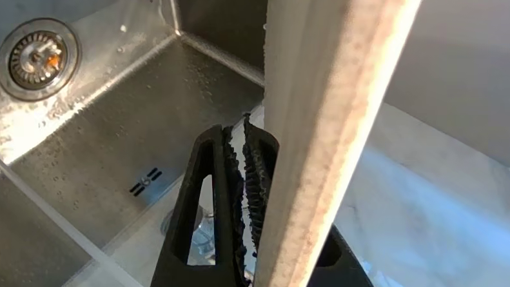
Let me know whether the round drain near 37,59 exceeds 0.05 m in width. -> yes
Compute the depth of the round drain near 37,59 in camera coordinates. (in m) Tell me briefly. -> Estimated at 0.540 m.
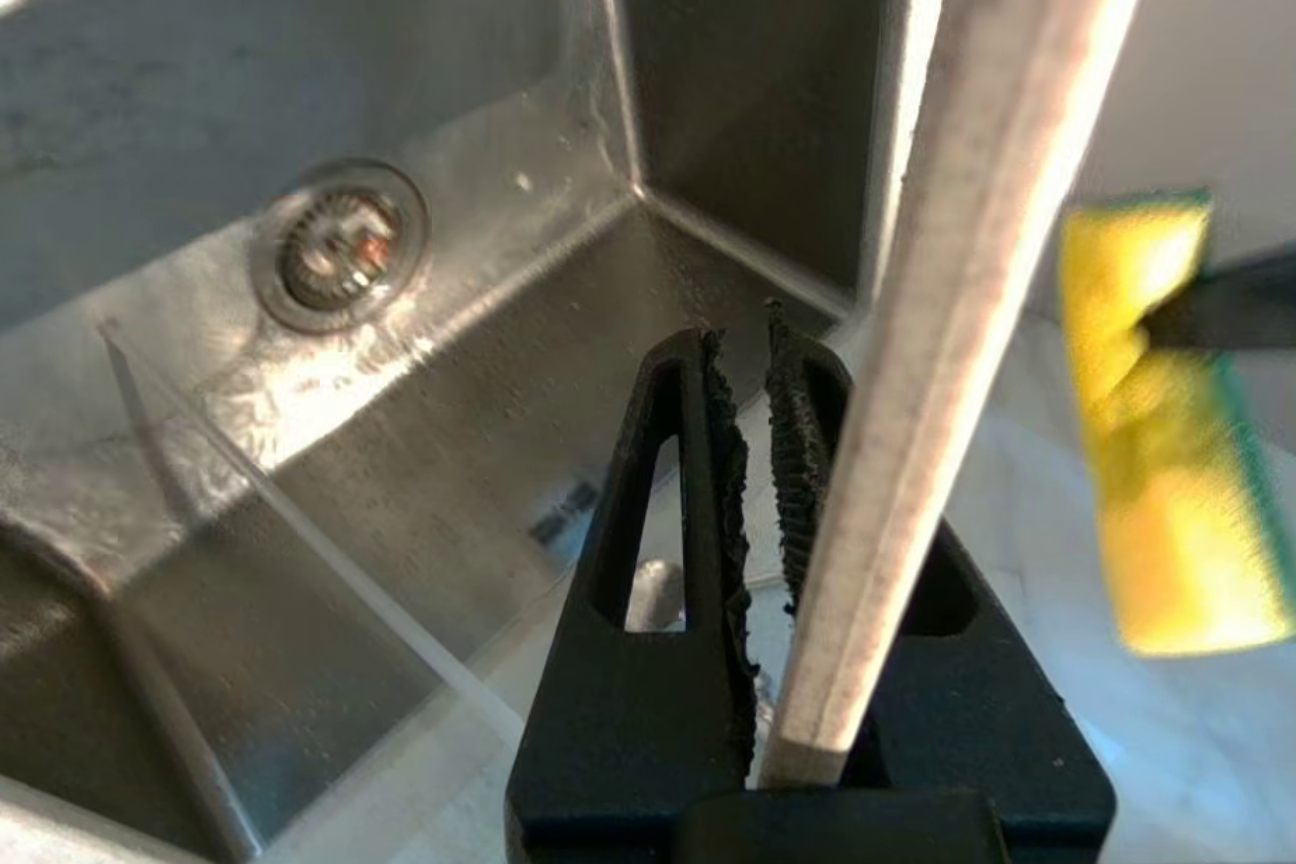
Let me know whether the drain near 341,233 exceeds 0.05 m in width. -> yes
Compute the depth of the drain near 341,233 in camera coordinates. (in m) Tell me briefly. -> Estimated at 0.545 m.
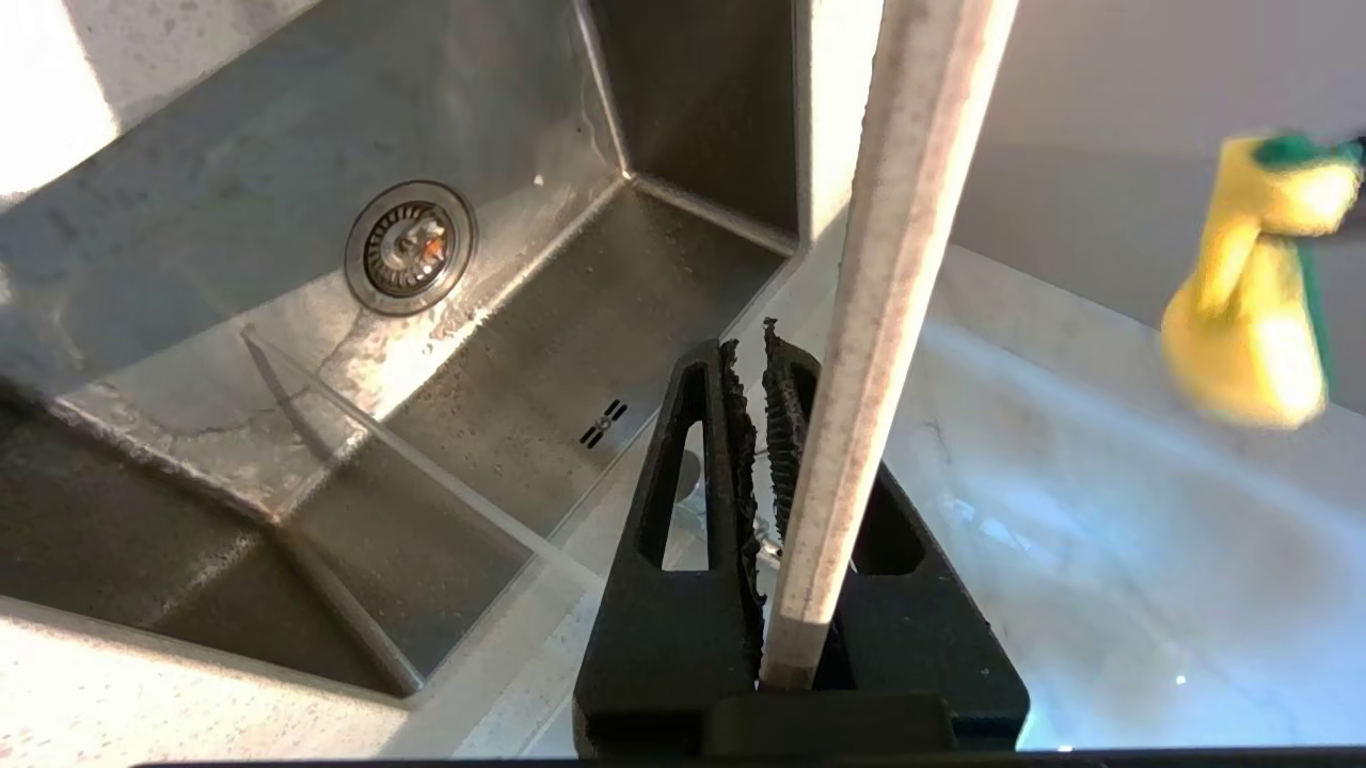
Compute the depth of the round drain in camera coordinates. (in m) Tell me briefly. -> Estimated at 0.555 m.
